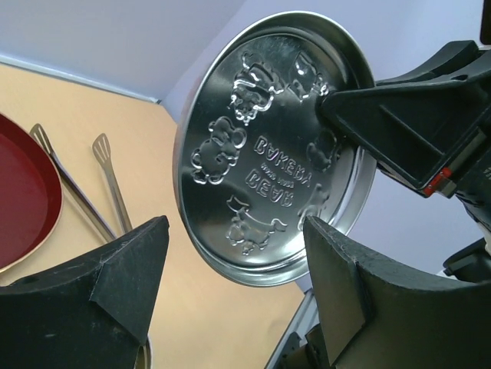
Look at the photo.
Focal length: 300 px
**Question:** What distance along the pointing axis separates the jaws from the embossed silver tin lid at column 259, row 165? In cm, please.
**Answer:** around 2.7 centimetres

**Question:** Does the direction the gripper faces take it within 3.1 centimetres of the embossed silver tin lid at column 259, row 165?
**Answer:** yes

**Question:** Should you shift left or right to be lined up with the red plate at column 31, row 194?
**Answer:** left

**Question:** Along the tool's pointing axis, how far past the tip is the red plate? In cm, please.
**Answer:** around 17.0 centimetres

